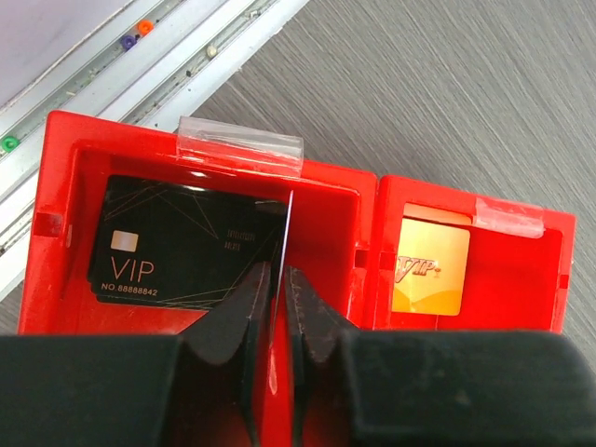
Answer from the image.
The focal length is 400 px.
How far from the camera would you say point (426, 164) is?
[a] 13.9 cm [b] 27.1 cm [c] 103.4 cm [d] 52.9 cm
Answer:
[b]
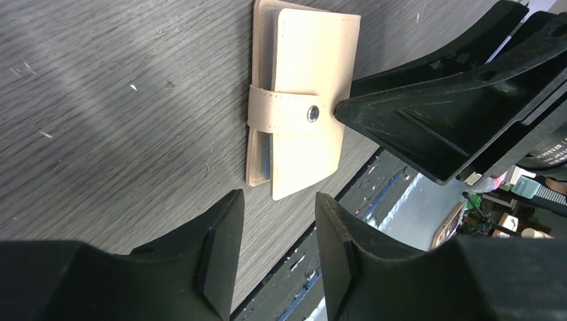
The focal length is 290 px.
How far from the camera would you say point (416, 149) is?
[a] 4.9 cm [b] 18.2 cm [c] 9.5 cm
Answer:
[b]
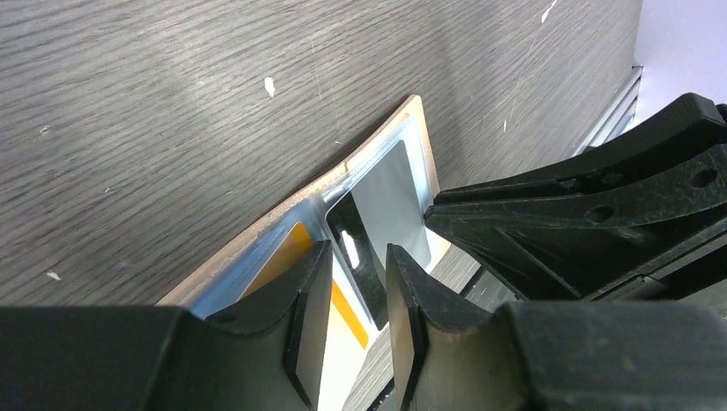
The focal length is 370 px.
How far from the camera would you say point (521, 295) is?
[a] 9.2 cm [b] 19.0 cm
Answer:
[b]
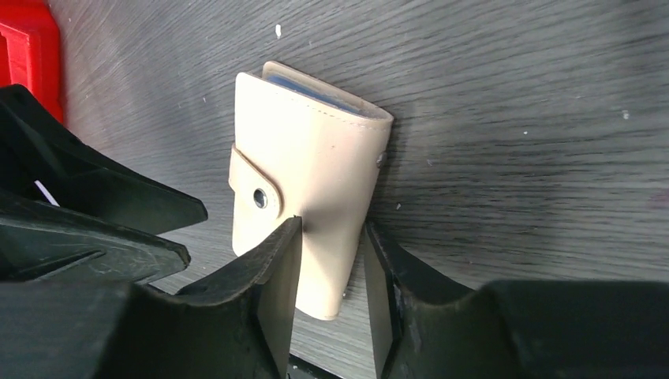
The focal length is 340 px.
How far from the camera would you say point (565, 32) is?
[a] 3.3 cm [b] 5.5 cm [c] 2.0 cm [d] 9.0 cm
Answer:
[d]
